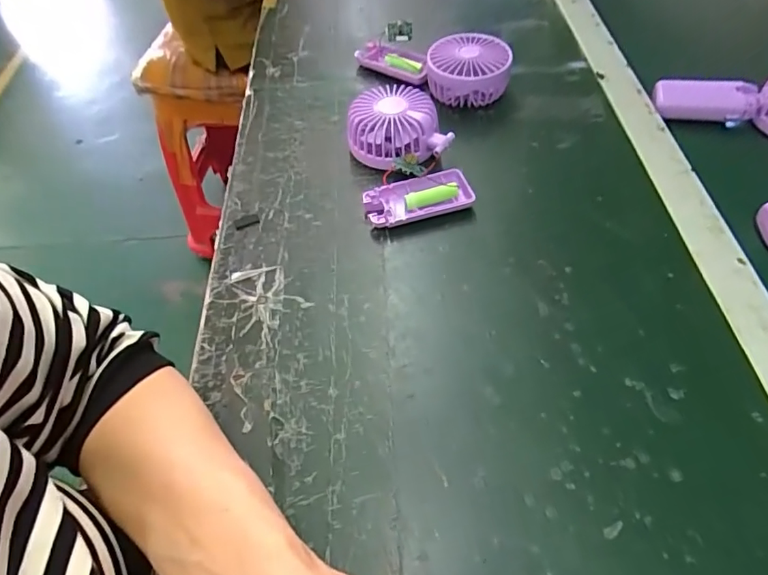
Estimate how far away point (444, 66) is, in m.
0.522
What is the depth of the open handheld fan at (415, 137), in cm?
45.4
